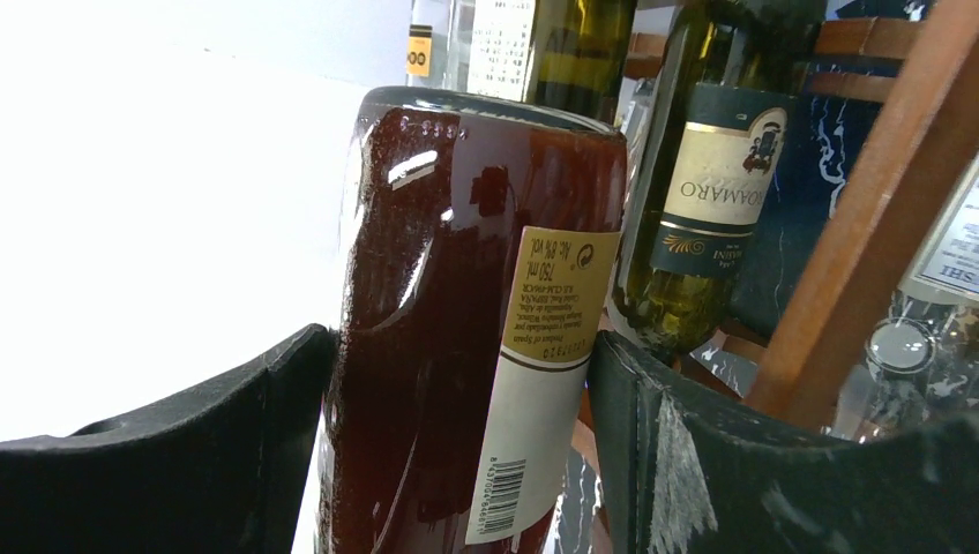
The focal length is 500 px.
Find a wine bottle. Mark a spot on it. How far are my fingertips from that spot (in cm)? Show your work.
Where the fingertips would meet: at (464, 341), depth ≈ 14.9 cm
Wine bottle: at (739, 45), depth ≈ 24.4 cm
Forward = object depth - fingertip depth = 24.4 - 14.9 = 9.5 cm
Right of the fingertips ≈ 13.1 cm
Down from the fingertips ≈ -13.4 cm
Total distance = √(forward² + right² + down²) = √(9.5² + 13.1² + (-13.4)²) = 21.0 cm
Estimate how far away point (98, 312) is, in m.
0.569
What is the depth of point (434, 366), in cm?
11.0
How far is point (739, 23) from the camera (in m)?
0.240
